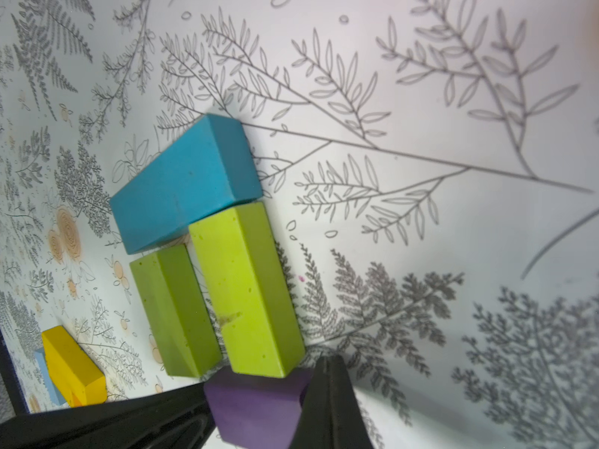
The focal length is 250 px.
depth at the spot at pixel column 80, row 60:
160 millimetres.
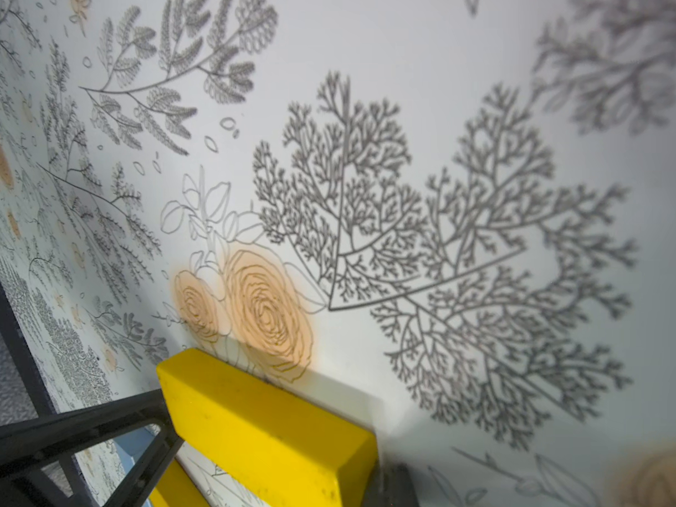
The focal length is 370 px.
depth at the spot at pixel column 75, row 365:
320 millimetres.
